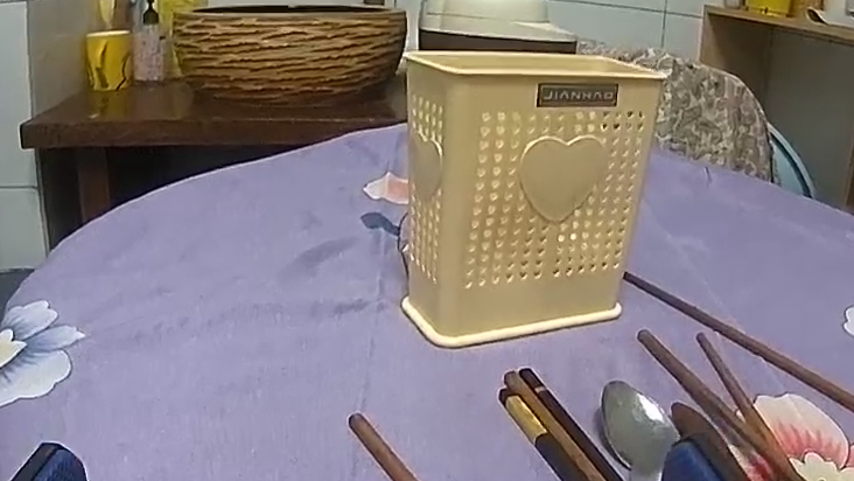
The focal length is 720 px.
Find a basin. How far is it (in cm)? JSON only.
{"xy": [232, 49], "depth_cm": 99.3}
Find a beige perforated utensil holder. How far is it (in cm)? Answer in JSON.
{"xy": [531, 150], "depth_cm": 36.3}
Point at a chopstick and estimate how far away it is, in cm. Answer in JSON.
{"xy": [387, 460], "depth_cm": 29.8}
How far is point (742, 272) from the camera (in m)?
0.50
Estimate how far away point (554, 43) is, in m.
0.94
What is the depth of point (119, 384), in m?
0.34
